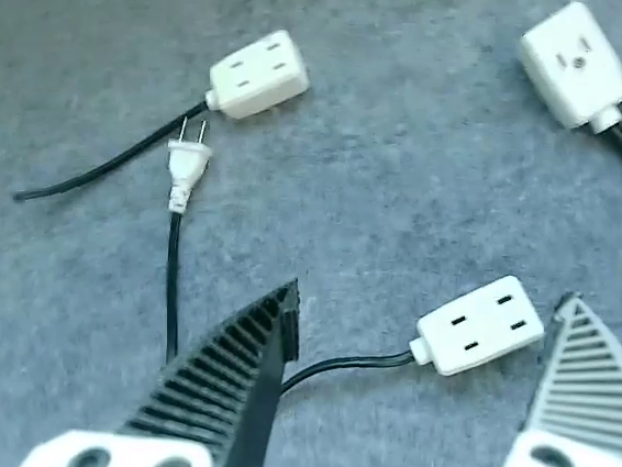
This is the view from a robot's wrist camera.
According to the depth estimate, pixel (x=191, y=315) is two hundred sixty-eight millimetres from the camera.
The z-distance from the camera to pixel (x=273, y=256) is two hundred sixty-one millimetres.
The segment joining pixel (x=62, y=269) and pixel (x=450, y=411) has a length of two hundred twenty-six millimetres.
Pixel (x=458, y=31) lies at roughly two hundred fifty-two millimetres from the camera.
